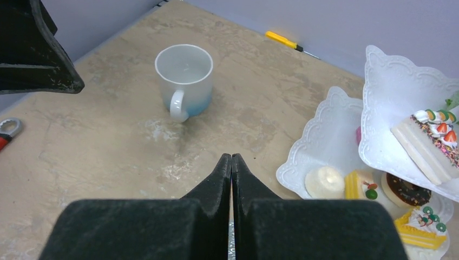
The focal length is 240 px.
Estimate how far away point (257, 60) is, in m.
0.507
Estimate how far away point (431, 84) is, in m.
0.316
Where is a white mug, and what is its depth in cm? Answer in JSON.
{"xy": [184, 63], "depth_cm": 39.8}
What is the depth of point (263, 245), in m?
0.031
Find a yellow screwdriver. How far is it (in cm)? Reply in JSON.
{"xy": [270, 34], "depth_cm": 56.2}
